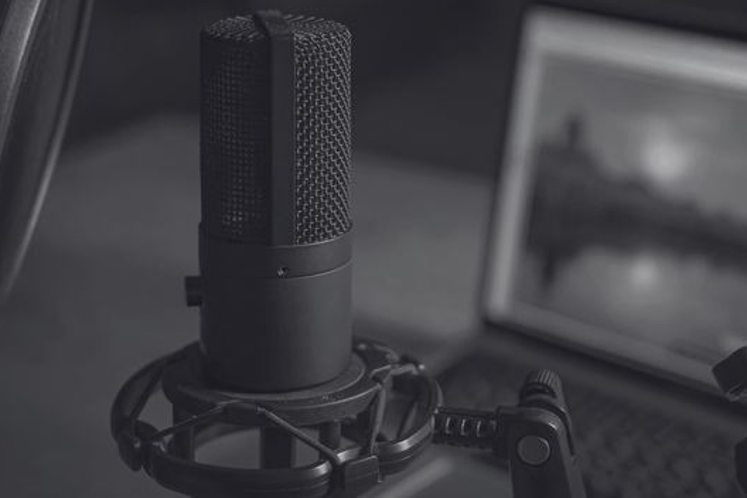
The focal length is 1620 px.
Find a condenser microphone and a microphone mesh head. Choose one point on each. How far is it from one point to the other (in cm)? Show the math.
Condenser microphone: at (275, 201), depth ≈ 55.2 cm
Microphone mesh head: at (253, 137), depth ≈ 54.6 cm
Gap in the image plane ≈ 2.2 cm
Depth gap = 55.2 - 54.6 = 0.6 cm
Total distance = √(gap in the image plane² + depth gap²) = √(2.2² + 0.6²) = 2.3 cm
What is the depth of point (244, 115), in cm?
54.3
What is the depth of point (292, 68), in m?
0.539
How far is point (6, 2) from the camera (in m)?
0.535
